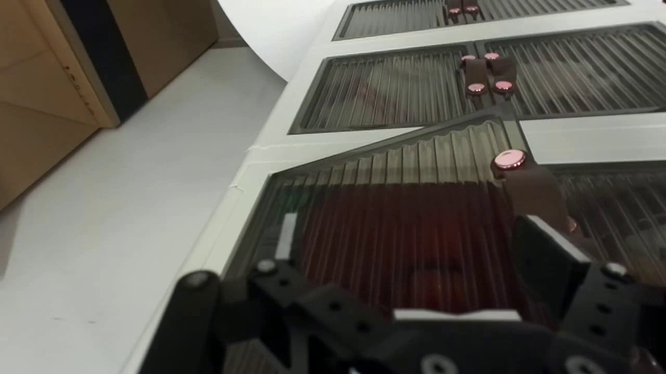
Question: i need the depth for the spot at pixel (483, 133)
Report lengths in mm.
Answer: 319 mm.

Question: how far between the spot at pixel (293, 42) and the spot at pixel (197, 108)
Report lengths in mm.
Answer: 485 mm.

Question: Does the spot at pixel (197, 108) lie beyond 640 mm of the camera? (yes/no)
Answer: Yes.

